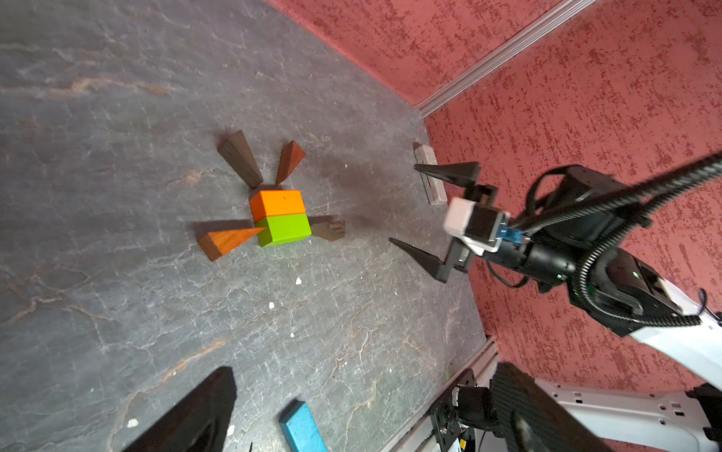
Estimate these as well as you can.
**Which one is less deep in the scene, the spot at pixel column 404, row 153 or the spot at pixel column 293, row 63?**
the spot at pixel column 293, row 63

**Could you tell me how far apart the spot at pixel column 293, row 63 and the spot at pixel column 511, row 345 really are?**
approximately 863 mm

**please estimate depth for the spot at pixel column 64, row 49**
approximately 250 mm

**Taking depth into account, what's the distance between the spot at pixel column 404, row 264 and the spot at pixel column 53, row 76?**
approximately 528 mm

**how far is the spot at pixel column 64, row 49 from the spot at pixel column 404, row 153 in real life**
approximately 617 mm

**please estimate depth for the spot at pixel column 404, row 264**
approximately 562 mm

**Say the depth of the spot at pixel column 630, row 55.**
approximately 611 mm

